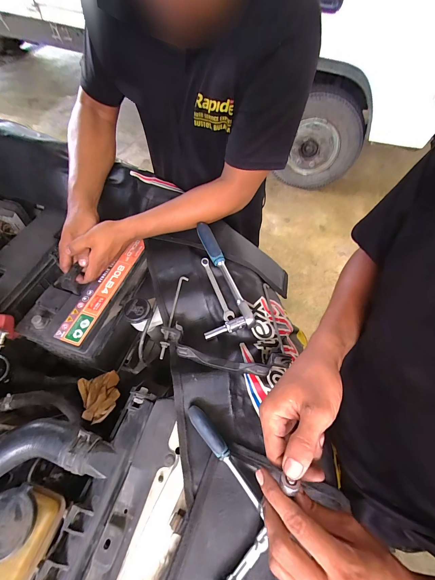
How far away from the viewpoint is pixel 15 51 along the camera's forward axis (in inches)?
66.31

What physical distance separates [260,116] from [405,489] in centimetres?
58.4

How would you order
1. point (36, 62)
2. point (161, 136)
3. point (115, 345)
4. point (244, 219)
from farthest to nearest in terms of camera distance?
point (36, 62)
point (244, 219)
point (115, 345)
point (161, 136)

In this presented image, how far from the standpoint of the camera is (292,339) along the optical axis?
1.661ft

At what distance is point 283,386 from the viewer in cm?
27.8

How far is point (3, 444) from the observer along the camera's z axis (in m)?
0.346

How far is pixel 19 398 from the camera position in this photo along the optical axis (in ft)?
1.482

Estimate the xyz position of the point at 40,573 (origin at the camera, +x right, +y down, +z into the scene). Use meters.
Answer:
(-0.196, 0.315, 0.285)

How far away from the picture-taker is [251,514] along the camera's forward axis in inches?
13.26

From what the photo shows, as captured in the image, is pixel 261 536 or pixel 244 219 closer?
pixel 261 536

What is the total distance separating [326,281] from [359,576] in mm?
1915

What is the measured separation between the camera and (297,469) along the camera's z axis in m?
0.239

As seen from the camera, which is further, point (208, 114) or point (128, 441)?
point (208, 114)

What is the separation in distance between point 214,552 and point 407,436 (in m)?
0.270

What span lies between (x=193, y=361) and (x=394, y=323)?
296 millimetres

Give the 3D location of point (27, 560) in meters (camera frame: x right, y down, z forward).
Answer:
(-0.222, 0.316, 0.299)

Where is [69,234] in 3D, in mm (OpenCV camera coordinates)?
(-263, -98, 454)

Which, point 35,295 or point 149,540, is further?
point 35,295

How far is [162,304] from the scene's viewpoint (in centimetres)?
47.9

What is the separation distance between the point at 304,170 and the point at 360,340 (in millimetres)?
2459

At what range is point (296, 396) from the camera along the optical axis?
0.264 meters

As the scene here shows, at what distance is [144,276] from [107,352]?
0.647 feet

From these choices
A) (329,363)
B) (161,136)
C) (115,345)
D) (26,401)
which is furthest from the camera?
(115,345)
